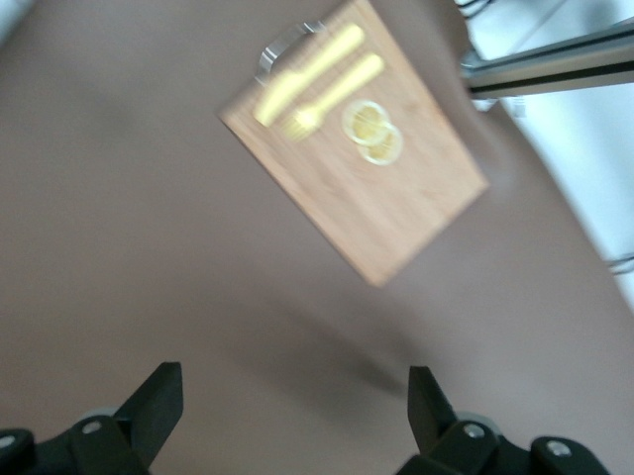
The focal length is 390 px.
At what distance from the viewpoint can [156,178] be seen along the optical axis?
0.489 meters

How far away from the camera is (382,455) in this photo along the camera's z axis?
709 millimetres

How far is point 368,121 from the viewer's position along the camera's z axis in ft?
1.713

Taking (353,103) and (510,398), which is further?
(510,398)

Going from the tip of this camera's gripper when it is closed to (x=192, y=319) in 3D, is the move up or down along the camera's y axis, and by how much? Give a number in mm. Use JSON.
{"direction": "down", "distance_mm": 49}

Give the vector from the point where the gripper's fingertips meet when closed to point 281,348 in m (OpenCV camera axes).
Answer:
(-0.049, 0.105, 0.433)

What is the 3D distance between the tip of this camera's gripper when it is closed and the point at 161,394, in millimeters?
55

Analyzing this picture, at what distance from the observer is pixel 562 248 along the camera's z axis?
26.96 inches

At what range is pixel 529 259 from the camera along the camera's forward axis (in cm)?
67.2

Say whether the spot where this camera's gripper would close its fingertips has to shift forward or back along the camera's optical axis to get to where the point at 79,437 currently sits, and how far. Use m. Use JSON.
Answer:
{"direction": "back", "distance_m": 0.058}

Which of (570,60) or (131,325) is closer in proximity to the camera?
(570,60)

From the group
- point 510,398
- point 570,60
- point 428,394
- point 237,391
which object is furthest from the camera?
point 510,398

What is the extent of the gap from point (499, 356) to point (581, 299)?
0.195 metres

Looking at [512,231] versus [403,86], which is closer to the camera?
[403,86]

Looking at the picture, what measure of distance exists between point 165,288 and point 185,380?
0.492 feet

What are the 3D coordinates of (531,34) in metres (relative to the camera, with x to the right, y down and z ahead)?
(0.308, -0.303, 0.555)

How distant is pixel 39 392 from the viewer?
52.2 centimetres

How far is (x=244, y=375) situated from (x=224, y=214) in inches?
10.05

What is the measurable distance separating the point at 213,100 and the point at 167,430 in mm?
423

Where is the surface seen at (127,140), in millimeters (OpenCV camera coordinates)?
(-237, -125, 470)

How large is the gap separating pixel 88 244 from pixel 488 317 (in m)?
0.643

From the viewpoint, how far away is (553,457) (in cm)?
9.2

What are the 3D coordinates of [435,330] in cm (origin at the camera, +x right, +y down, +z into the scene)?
(19.9, 15.3, 66.1)

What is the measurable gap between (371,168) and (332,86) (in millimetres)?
123

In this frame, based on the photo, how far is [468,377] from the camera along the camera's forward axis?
27.97 inches

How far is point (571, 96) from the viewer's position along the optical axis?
0.606 m

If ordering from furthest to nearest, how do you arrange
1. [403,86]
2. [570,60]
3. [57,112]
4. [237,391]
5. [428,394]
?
[237,391] → [403,86] → [57,112] → [570,60] → [428,394]
